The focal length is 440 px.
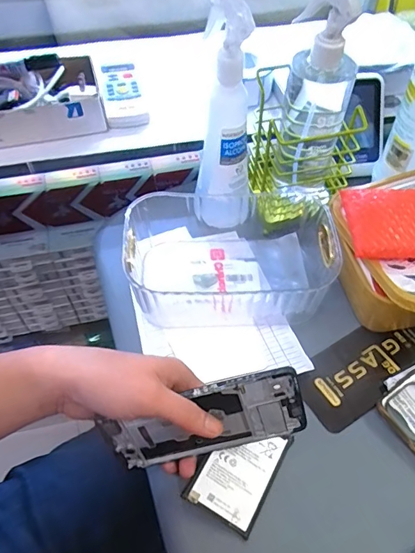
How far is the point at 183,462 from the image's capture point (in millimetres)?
370

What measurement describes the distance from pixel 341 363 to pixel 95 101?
16.29 inches

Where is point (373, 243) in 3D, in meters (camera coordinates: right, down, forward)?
(0.157, -0.031, 0.417)

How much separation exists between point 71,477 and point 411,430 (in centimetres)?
36.6

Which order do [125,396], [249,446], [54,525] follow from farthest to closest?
[54,525] > [249,446] > [125,396]

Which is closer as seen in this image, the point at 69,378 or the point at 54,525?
the point at 69,378

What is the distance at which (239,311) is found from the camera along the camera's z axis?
0.466 meters

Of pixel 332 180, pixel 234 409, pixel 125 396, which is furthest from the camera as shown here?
pixel 332 180

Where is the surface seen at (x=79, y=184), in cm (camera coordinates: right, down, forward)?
(-24.5, -17.6, 87.5)

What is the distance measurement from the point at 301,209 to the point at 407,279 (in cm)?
16.1

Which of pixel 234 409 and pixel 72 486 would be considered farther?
pixel 72 486

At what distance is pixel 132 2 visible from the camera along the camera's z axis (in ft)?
2.646

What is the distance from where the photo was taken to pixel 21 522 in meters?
0.457

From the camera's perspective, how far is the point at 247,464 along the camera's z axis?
0.377 m

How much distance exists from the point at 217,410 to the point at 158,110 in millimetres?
405

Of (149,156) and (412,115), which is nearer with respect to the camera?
(412,115)

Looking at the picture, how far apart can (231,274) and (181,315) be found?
79mm

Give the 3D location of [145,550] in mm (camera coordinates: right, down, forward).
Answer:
(-74, 326, 509)

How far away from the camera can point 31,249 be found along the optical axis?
77.6 centimetres

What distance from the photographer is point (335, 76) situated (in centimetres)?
44.7

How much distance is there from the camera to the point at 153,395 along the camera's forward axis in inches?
12.40

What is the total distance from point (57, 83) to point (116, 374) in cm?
41.2

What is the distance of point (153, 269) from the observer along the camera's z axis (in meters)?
0.529
